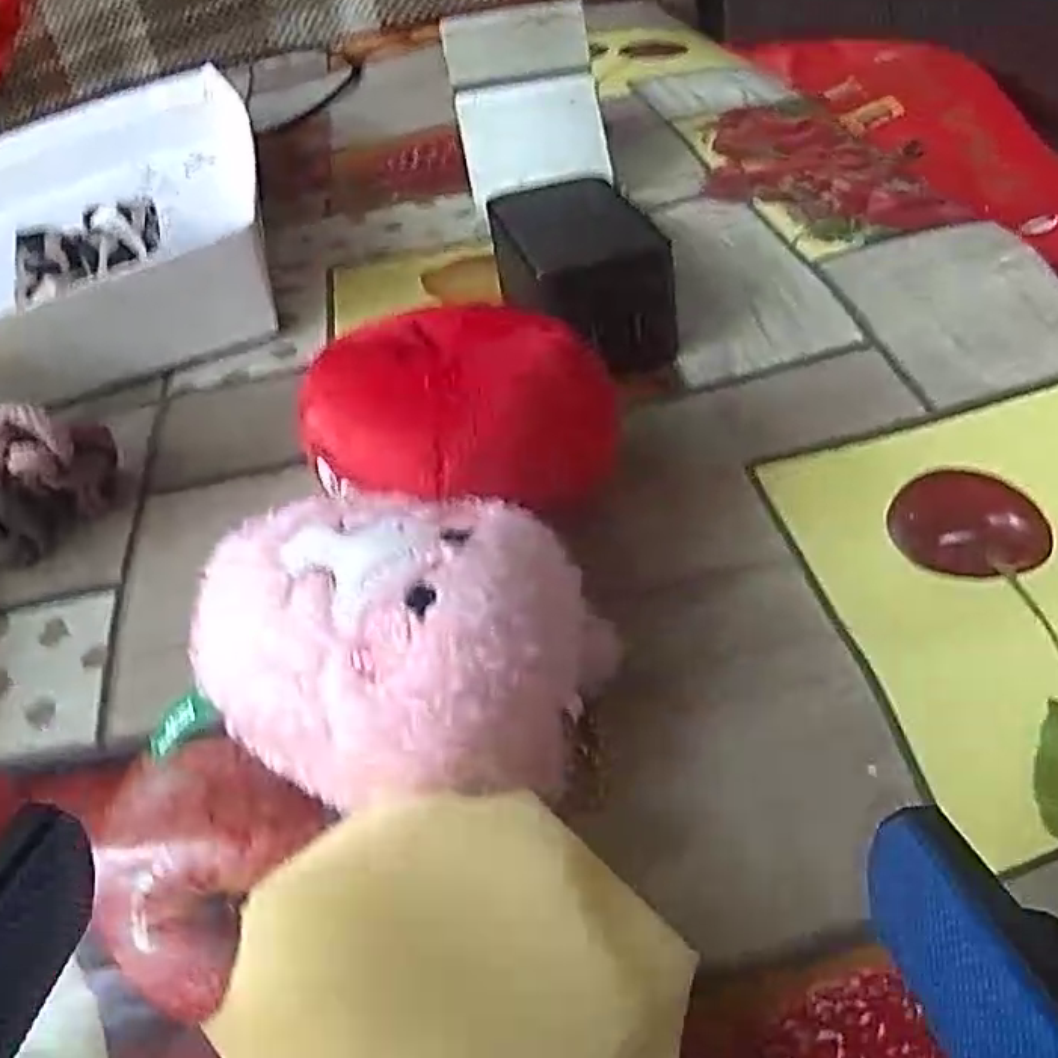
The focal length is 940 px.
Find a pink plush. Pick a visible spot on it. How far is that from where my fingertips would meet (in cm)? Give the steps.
Where the fingertips would meet: pixel (488, 798), depth: about 12.9 cm
Pink plush: pixel (378, 646), depth: about 14.3 cm
Ahead = object depth - fingertip depth = 14.3 - 12.9 = 1.4 cm
Right of the fingertips: about -1.7 cm
Down from the fingertips: about -2.0 cm
Distance = sqrt(ahead^2 + right^2 + down^2) = sqrt(1.4^2 + (-1.7)^2 + (-2.0)^2) = 3.0 cm
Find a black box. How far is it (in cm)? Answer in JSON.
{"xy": [578, 251], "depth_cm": 24.0}
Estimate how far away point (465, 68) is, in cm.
32.4
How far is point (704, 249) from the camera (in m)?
0.299
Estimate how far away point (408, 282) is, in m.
0.319
